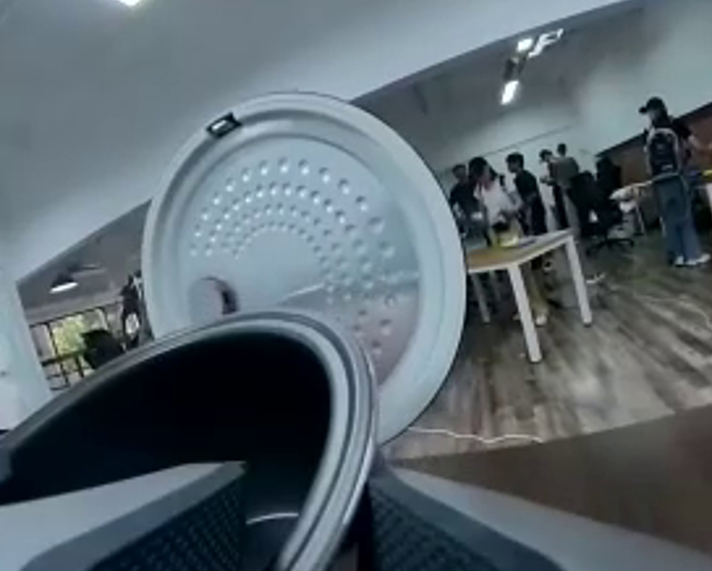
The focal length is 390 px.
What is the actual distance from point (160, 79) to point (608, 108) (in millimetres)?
4977

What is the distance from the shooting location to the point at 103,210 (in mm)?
3382

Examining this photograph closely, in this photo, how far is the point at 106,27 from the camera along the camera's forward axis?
2606mm

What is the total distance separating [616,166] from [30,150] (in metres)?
7.063

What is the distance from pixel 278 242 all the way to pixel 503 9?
287.4 cm

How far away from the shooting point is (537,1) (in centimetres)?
218.6

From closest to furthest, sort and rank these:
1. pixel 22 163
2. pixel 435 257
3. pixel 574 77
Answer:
pixel 435 257 → pixel 22 163 → pixel 574 77

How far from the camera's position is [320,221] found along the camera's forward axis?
0.880 feet

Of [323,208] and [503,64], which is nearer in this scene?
[323,208]

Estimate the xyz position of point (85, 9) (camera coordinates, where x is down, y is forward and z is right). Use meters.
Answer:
(-2.224, 2.303, -2.103)

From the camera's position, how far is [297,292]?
28.1cm

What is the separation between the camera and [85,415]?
0.157 meters

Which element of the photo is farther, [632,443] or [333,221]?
[632,443]

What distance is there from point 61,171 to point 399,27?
3.625 meters

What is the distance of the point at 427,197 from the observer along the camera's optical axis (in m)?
0.227

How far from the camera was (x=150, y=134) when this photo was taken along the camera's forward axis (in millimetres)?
3085

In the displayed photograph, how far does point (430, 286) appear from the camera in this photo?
240 millimetres

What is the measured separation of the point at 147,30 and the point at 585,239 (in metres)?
5.412

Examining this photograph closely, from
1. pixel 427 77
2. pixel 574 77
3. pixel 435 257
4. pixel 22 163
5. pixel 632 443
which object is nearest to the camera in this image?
pixel 435 257

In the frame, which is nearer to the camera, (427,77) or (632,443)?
(632,443)

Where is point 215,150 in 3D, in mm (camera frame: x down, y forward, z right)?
(-105, 282, -107)

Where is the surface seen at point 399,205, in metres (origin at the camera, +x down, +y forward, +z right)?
(-0.049, 0.242, 0.027)

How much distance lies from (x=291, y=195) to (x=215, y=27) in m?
3.382
